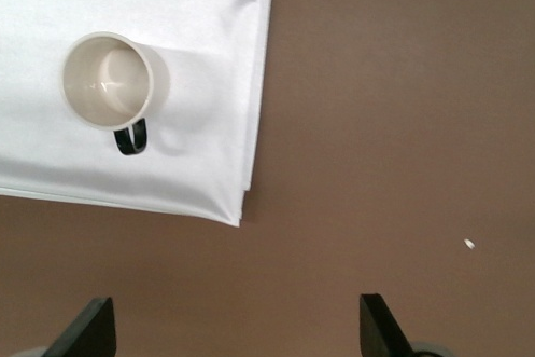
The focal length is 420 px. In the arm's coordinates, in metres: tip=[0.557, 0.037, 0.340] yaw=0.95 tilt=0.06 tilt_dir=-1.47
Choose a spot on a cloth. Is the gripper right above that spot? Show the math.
Cloth: at (201, 172)
Where the gripper would land: (267, 154)
Error right in the picture ≈ -0.078 m
Error up in the picture ≈ -0.018 m
Picture right, in the arm's axes = (cos(yaw), sin(yaw)) = (cos(0.95), sin(0.95)) = (0.582, 0.813)
Picture up, in the arm's axes = (-sin(yaw), cos(yaw)) = (-0.813, 0.582)
Move = error right × picture right + error up × picture up = -0.078 × (0.582, 0.813) + (-0.018) × (-0.813, 0.582) = (-0.031, -0.074) m
Goal = tip + move = (0.557, 0.037) + (-0.031, -0.074) = (0.526, -0.037) m
Length of the move = √((-0.031)² + (-0.074)²) = 0.080 m
Lined up (within 0.02 m)? 0.080 ≥ 0.02, so no
